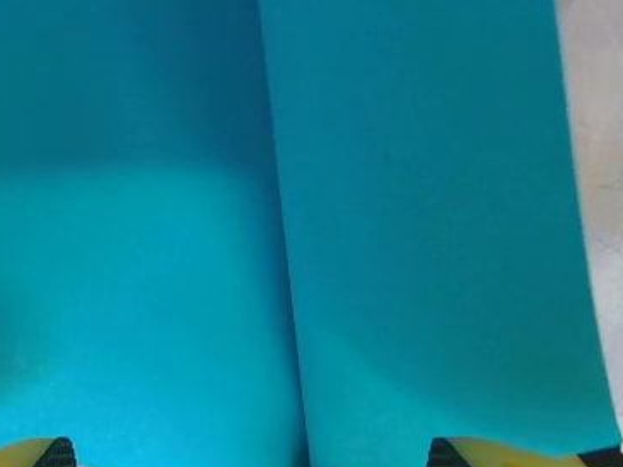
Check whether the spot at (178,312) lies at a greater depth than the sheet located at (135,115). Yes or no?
yes

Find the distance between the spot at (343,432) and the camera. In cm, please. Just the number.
15

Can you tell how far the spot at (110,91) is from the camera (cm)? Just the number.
10

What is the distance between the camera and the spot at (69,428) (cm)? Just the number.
12

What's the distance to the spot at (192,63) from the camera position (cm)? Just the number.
11

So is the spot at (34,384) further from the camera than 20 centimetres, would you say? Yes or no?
no

